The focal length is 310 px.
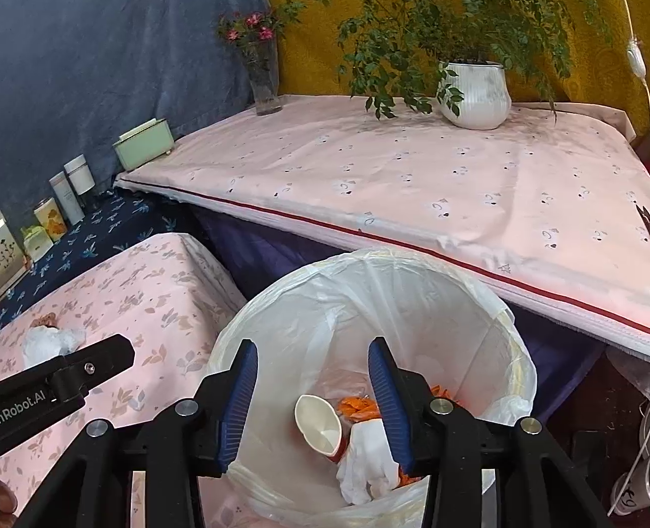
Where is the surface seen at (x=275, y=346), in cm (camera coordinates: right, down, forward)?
(-5.1, 8.6, 31.6)

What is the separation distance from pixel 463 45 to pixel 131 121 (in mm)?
1044

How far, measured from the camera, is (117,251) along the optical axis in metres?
0.69

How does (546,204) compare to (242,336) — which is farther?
(546,204)

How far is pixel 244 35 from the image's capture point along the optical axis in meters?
0.82

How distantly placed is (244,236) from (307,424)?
1.853ft

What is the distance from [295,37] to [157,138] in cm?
59.8

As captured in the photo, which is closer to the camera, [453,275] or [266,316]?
[453,275]

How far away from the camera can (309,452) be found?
339 mm

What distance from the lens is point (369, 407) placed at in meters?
0.36

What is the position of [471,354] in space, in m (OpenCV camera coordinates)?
(0.142, 0.086, 0.268)

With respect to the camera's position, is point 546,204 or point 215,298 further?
point 215,298

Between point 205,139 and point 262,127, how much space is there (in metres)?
0.20

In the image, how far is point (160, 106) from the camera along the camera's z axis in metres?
0.92

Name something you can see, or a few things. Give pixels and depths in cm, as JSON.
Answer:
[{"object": "potted plant", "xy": [474, 94], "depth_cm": 47.6}, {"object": "higher pink-clothed table", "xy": [411, 185], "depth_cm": 37.8}, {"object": "paper cup", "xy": [318, 424], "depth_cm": 33.2}, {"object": "flower vase", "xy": [265, 84], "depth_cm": 98.3}, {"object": "white crumpled tissue", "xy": [369, 461], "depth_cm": 28.5}, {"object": "green box", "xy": [143, 145], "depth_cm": 79.8}]

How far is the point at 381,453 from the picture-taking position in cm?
28.3

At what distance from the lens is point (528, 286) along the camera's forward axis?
226mm

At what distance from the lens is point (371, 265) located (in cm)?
31.6
